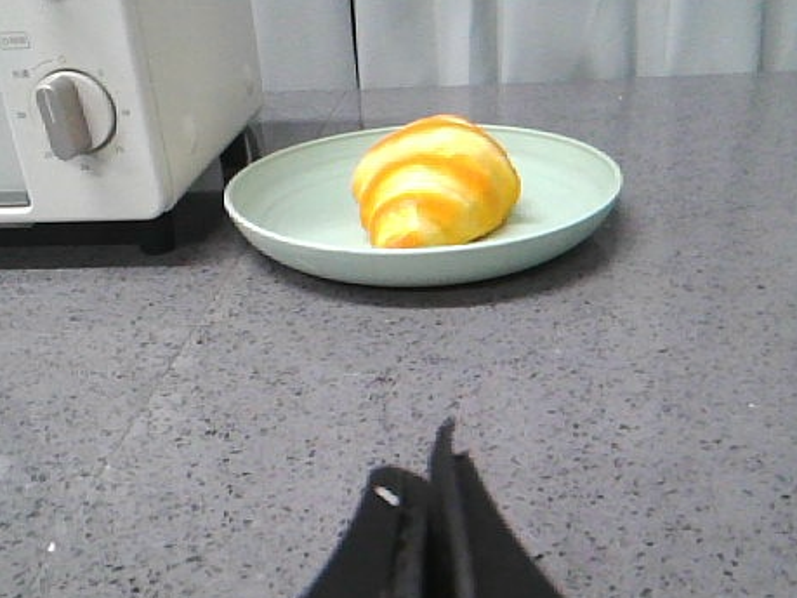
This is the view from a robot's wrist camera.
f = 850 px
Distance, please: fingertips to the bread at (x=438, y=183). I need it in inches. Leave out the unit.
11.4
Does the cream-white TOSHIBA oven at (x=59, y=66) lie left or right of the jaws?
left
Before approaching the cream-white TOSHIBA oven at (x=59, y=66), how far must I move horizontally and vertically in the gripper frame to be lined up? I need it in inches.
left by 6.0, up by 1.3
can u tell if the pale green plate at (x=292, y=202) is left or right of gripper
left
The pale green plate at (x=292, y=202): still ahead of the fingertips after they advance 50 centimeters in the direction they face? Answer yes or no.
no
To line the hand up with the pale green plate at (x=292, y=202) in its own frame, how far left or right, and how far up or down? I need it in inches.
left by 2.7, down by 1.7
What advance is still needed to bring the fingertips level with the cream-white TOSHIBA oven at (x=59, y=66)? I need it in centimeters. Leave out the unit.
27.9
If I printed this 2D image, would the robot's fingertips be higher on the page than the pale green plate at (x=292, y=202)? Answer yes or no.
no
